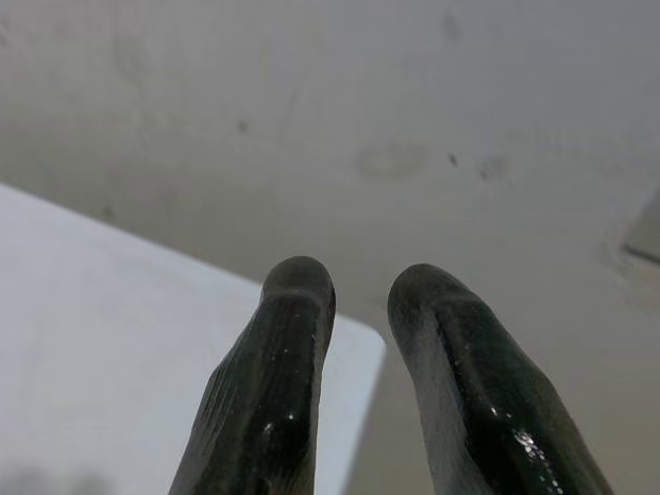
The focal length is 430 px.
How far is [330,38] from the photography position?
0.431 meters

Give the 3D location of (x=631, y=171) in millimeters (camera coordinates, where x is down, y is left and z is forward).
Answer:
(-69, -275, 391)

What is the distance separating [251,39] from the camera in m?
0.457

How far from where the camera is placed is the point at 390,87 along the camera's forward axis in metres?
0.430

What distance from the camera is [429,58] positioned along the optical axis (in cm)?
41.0

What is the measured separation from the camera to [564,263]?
43.6 cm

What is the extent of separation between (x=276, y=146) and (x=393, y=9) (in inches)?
7.24

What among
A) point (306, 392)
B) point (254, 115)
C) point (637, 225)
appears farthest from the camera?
point (254, 115)

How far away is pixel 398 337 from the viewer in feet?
0.320

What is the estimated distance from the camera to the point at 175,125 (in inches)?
20.75

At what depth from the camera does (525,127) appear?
1.329ft

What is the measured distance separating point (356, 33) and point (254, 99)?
0.132 meters

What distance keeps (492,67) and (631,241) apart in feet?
0.695

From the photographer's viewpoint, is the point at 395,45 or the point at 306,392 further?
the point at 395,45

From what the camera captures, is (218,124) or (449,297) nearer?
(449,297)

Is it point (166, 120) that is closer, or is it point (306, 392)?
point (306, 392)

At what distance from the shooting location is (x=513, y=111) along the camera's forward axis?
1.325ft

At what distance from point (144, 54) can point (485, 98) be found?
390mm

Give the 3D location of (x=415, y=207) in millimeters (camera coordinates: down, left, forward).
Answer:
(-43, -91, 465)

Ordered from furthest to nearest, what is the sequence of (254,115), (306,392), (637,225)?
(254,115) → (637,225) → (306,392)

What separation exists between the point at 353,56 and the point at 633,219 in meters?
0.310

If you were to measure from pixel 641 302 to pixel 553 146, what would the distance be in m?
0.181

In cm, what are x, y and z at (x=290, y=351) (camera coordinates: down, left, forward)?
(1.5, 0.6, 6.4)
